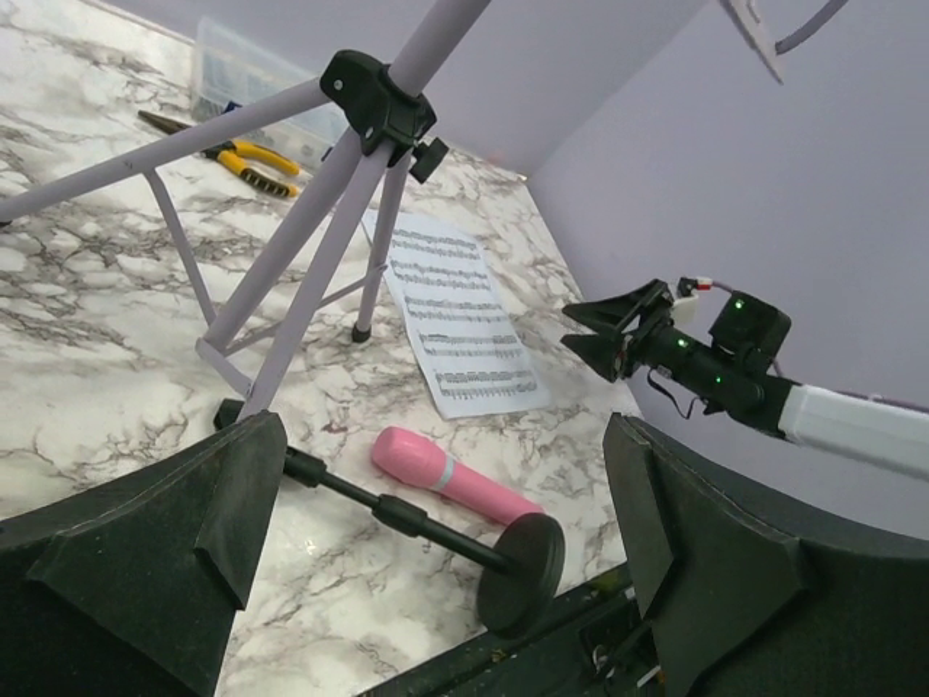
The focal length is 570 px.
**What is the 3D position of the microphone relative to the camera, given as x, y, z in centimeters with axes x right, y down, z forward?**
(-5.7, 8.7, 50.3)

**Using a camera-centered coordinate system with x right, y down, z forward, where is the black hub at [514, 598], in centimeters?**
(3.7, 19.8, 46.2)

